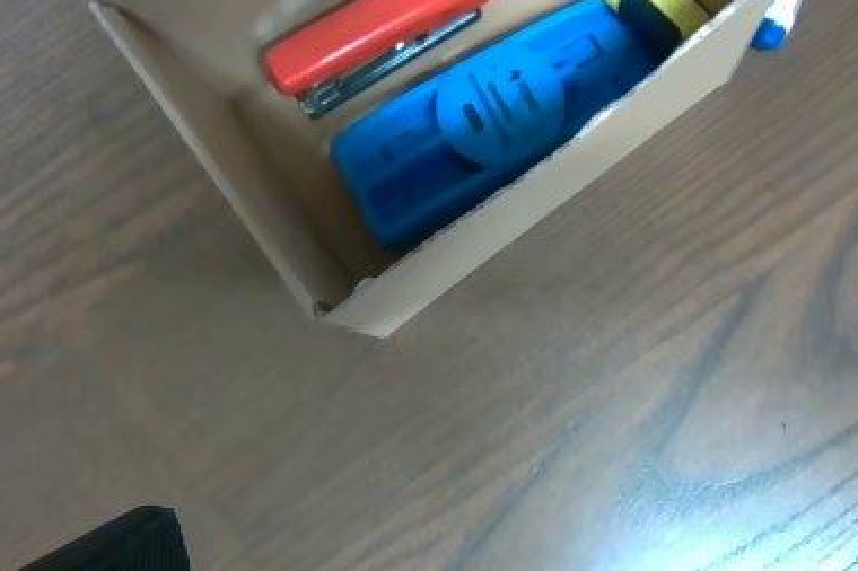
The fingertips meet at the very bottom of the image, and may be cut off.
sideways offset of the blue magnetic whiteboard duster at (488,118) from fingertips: 1.1 cm left
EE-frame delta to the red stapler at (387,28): 5.3 cm left, 3.6 cm up, 24.9 cm forward
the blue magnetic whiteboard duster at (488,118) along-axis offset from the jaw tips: 23.1 cm
